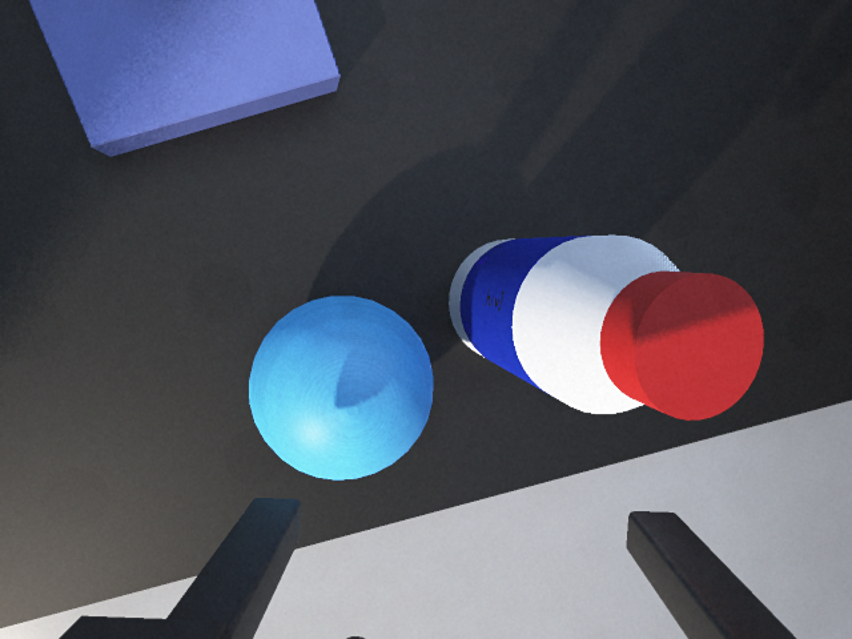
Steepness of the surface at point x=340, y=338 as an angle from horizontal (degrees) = 40
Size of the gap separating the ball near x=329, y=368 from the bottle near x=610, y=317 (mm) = 18
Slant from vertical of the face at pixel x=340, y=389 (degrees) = 79
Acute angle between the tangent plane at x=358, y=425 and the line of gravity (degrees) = 81
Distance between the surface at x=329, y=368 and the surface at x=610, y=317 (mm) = 73
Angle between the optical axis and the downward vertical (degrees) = 15
